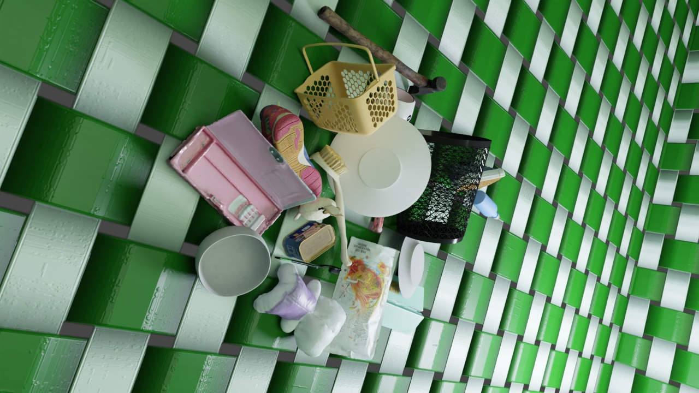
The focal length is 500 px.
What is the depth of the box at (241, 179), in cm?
91.4
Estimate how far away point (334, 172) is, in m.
1.04
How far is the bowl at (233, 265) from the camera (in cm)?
91.6
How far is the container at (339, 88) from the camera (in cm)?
97.8
